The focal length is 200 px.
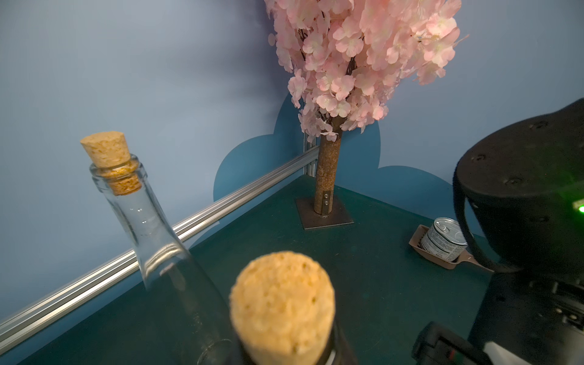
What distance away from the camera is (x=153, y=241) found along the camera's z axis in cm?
16.0

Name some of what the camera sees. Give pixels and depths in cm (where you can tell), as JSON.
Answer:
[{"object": "can", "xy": [444, 240], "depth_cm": 43.6}, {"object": "cork", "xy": [283, 303]}]

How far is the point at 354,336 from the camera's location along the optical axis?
1.142ft

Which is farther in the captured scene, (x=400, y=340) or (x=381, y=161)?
(x=381, y=161)

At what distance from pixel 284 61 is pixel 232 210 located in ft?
1.128

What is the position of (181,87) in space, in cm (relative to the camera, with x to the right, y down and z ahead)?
(-20.8, -20.1, 39.6)

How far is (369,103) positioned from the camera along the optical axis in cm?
39.4

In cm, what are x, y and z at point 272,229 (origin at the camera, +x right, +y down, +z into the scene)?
(-4.2, 8.0, 55.9)

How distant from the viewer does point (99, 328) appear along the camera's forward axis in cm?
36.7

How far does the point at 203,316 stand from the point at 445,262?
1.618 ft

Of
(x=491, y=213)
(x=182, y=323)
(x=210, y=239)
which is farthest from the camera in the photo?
(x=210, y=239)

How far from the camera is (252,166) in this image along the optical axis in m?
0.609

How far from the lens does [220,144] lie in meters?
0.506

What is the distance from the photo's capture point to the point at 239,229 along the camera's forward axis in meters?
0.559

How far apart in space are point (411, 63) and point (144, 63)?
42.5 centimetres

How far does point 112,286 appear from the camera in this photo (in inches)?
14.54

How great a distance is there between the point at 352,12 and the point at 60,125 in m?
0.451

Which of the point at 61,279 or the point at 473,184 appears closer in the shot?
the point at 473,184
